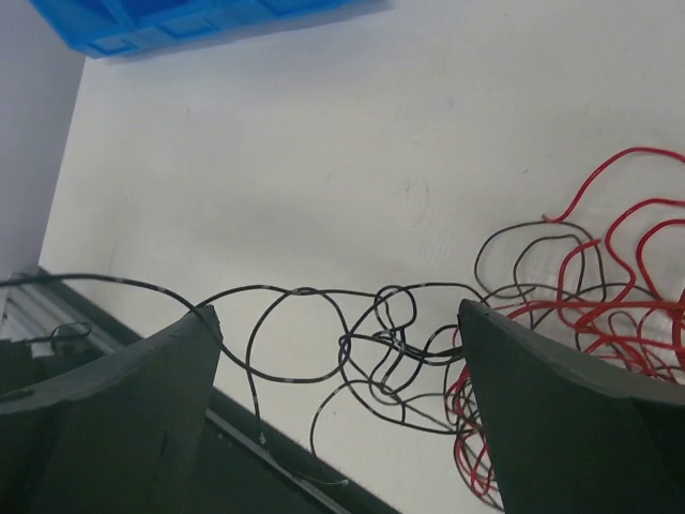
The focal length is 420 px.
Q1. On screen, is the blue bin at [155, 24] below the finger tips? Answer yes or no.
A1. No

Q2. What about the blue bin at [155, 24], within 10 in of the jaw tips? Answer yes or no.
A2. No

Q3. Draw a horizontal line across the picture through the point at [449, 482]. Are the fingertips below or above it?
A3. Above

